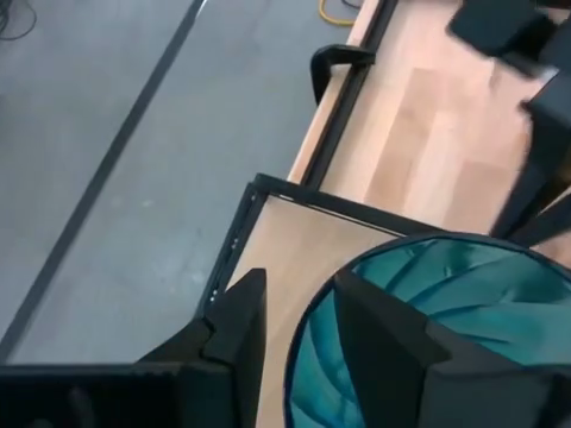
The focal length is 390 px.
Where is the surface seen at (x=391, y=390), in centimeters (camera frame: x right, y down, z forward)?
(1.9, 3.2, 7.0)

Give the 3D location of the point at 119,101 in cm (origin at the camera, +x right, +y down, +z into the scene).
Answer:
(-74.1, -50.2, 168.1)

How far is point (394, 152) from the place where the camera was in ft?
1.497

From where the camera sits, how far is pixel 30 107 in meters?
1.783

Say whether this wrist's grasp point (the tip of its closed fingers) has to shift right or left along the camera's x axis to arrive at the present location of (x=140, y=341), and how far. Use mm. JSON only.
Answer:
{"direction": "left", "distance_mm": 494}

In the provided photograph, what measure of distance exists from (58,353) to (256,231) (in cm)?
136.4

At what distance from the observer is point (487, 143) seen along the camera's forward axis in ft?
1.439

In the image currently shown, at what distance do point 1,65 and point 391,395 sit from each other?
2537 mm

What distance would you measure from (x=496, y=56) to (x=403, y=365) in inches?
7.03

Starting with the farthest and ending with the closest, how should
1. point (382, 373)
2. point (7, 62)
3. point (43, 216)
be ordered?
point (7, 62)
point (43, 216)
point (382, 373)

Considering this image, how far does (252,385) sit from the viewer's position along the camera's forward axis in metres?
0.078

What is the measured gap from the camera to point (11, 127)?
1759 millimetres

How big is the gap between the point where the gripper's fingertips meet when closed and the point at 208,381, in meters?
0.067

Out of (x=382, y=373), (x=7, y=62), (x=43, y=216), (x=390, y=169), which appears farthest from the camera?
(x=7, y=62)

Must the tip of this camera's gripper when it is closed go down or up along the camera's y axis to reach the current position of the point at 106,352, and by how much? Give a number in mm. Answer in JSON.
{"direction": "down", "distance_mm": 455}

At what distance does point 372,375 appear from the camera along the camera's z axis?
0.256 feet

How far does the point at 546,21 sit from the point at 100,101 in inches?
72.76

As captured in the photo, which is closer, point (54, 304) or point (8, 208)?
point (54, 304)

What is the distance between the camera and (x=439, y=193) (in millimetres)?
429

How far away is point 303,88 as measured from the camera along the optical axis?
1.518 meters

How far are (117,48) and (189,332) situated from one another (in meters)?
2.081

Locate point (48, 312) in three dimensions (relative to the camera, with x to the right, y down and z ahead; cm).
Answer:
(-88.0, 36.4, 137.1)

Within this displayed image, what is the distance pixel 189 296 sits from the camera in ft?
4.271

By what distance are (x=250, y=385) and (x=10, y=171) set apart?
2.021 meters

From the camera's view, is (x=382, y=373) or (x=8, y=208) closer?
(x=382, y=373)

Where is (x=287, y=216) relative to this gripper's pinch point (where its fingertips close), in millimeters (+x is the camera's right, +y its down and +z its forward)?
(-4, -18, 181)

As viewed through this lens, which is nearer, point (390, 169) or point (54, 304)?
point (390, 169)
